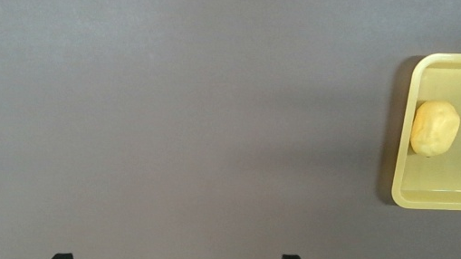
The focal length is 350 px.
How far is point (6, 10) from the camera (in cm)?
56.4
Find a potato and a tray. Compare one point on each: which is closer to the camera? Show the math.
Potato: at (436, 123), depth ≈ 53.4 cm
Tray: at (447, 181), depth ≈ 60.3 cm
Compare the depths: 53.4 < 60.3
Answer: potato
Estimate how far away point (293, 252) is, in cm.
64.8
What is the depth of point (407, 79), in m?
0.564
